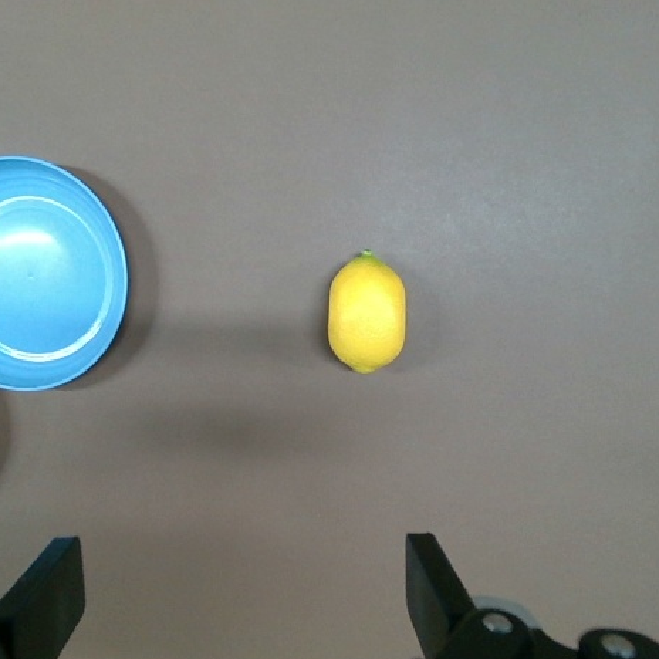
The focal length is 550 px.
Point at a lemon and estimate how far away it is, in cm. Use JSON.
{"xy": [368, 290], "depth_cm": 39.3}
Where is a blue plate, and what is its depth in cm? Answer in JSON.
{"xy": [17, 247], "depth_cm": 47.5}
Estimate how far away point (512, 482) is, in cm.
45.1
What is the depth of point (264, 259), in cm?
45.6
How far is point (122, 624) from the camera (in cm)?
51.8
